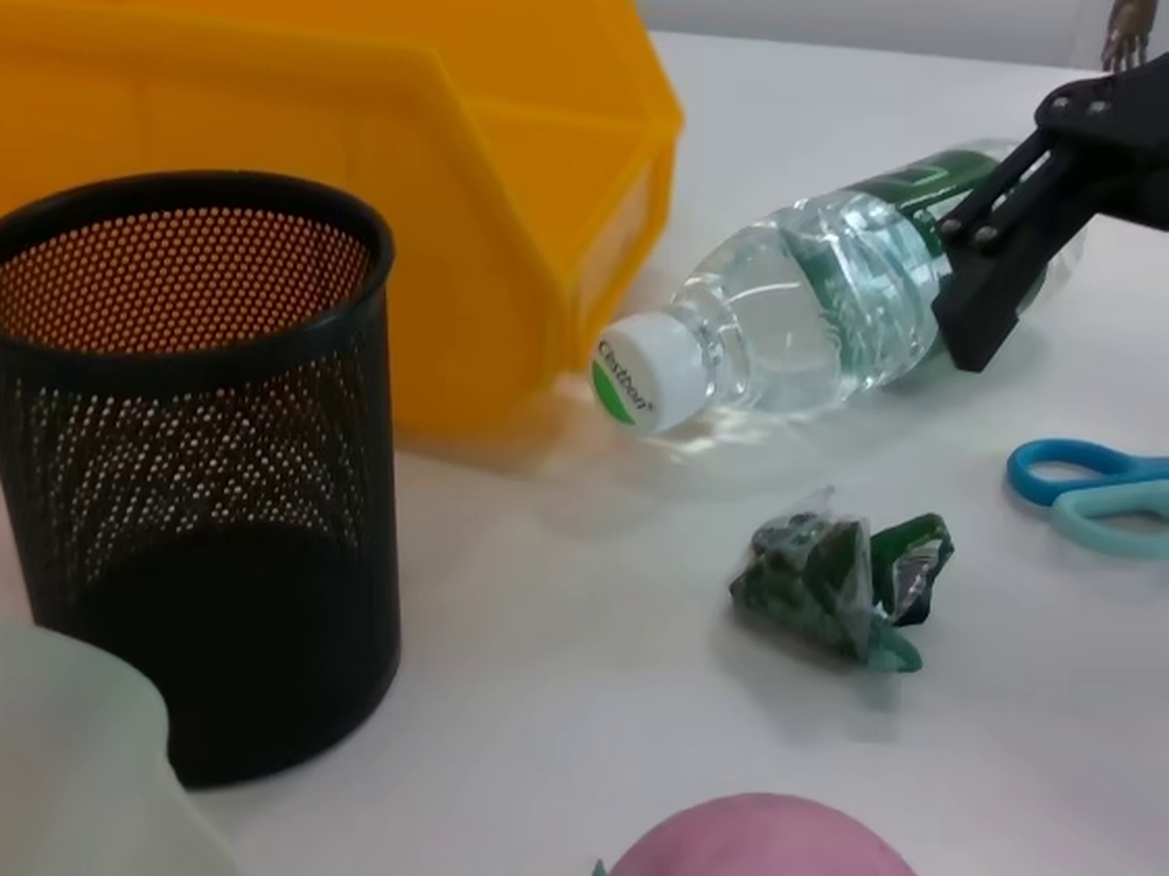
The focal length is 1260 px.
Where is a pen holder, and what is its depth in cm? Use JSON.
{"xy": [133, 403], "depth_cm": 21.5}
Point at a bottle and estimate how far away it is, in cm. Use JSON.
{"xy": [806, 314], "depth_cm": 35.6}
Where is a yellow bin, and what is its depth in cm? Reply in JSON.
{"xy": [447, 106], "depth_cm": 29.8}
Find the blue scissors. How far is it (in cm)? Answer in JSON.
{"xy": [1124, 482], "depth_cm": 34.2}
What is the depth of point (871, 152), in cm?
56.6
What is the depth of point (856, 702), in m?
0.287
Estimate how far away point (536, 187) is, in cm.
44.5
